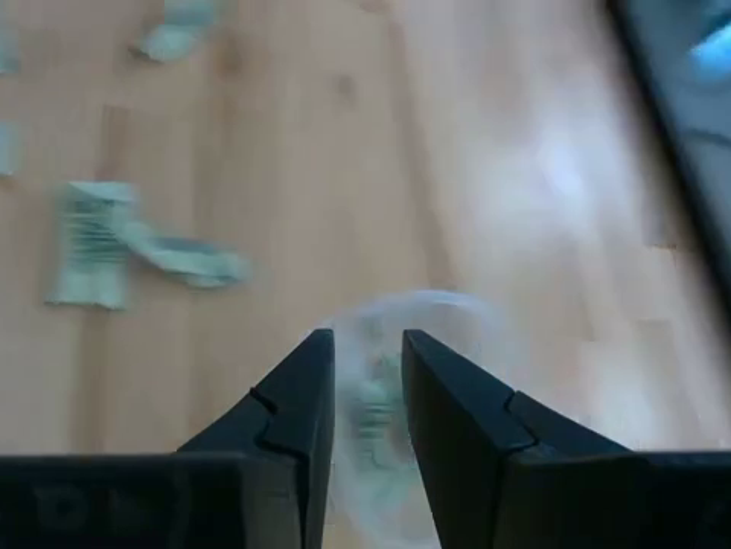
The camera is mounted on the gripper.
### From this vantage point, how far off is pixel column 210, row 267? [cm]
21.2 cm.

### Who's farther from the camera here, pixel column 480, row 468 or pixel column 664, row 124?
Pixel column 664, row 124.

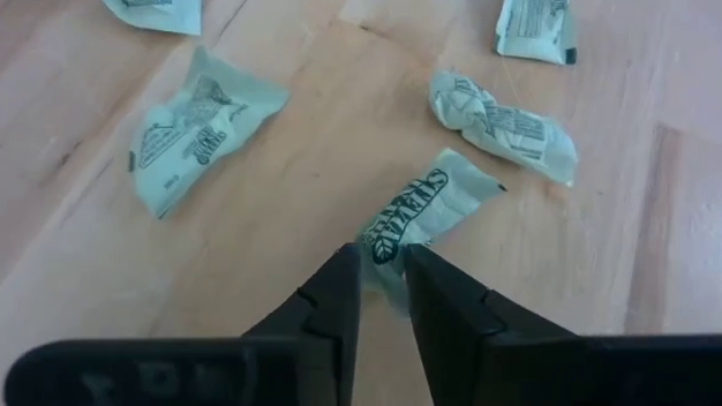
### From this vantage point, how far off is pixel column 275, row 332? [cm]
6.0 cm.

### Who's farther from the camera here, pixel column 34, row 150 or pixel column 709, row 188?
Pixel column 709, row 188.

